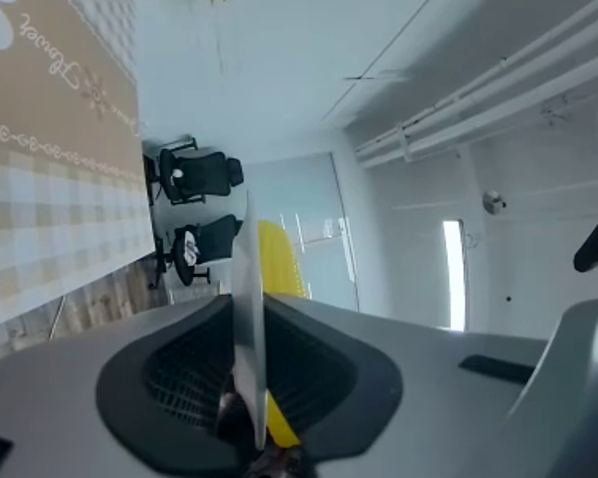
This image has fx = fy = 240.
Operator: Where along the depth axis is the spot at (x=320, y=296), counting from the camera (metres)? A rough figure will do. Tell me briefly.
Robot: Along the camera's viewing axis, the spot at (x=320, y=296) is 3.2 meters out.
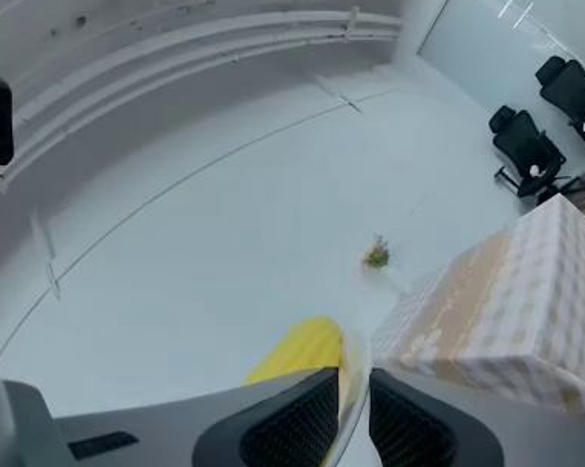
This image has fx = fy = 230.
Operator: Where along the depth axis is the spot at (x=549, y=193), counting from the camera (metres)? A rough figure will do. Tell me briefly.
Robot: Along the camera's viewing axis, the spot at (x=549, y=193) is 1.5 meters out.
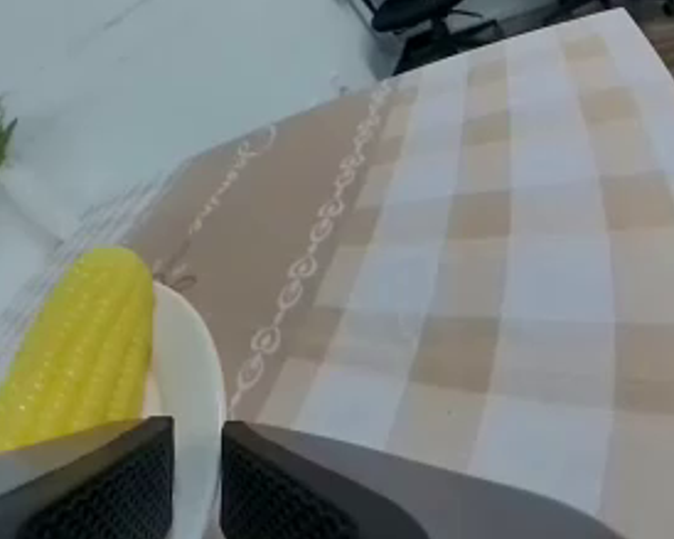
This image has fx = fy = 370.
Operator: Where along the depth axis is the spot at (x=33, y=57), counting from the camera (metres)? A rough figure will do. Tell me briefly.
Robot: Along the camera's viewing axis, the spot at (x=33, y=57) is 0.5 meters out.
